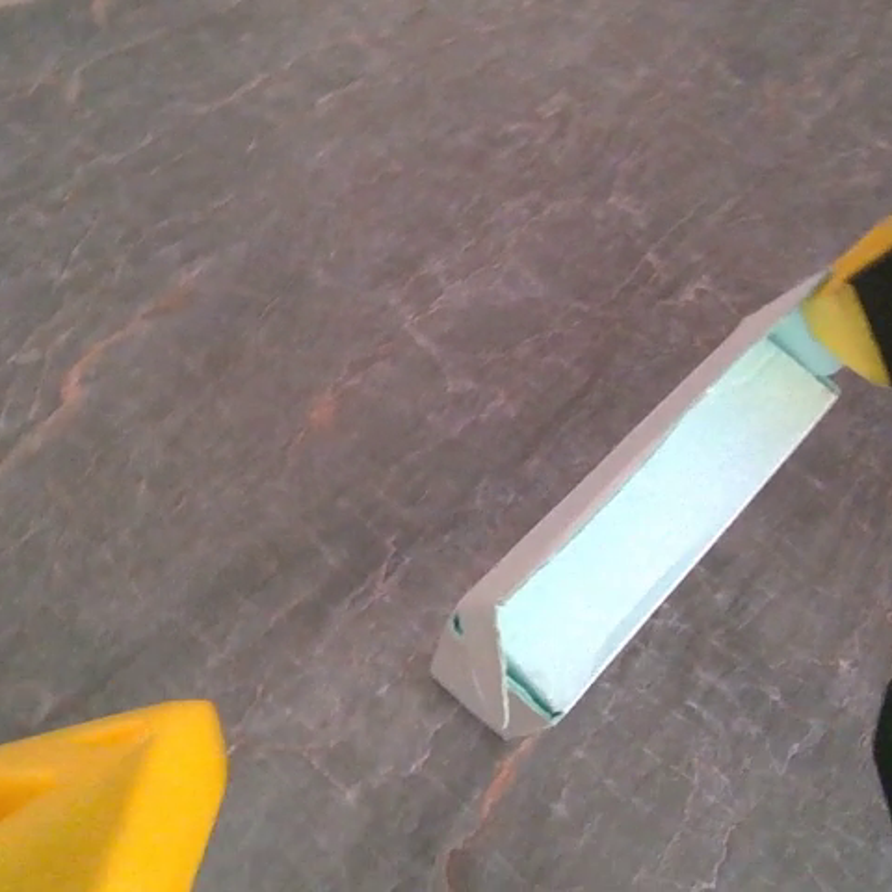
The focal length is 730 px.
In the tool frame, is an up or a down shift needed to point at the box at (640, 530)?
down

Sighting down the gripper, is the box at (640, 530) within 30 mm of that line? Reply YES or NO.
NO

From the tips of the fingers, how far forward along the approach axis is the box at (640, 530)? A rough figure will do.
11 cm

